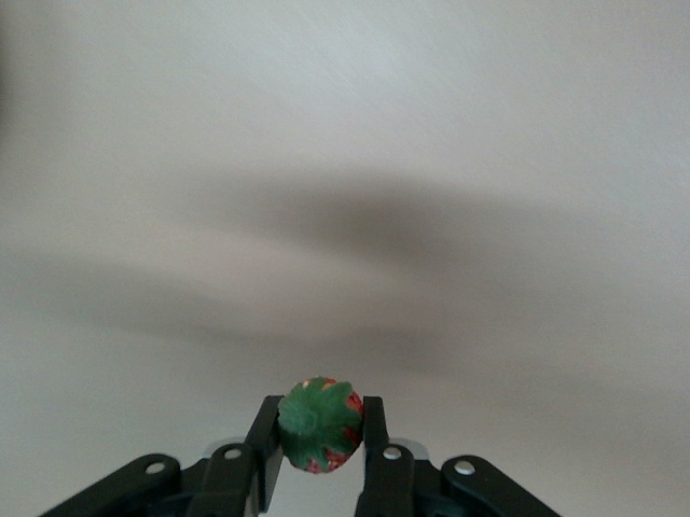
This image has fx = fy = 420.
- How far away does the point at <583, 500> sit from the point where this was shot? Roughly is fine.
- I'd say 27 cm.
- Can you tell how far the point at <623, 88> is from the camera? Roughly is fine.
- It's 19 cm away.
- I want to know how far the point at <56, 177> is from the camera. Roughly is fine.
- 22 cm.
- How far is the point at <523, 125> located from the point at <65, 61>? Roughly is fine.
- Estimated: 22 cm.
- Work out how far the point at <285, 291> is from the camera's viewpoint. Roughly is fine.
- Maybe 23 cm.
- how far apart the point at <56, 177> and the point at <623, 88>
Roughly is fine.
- Estimated: 28 cm.
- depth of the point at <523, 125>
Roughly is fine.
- Its depth is about 20 cm.
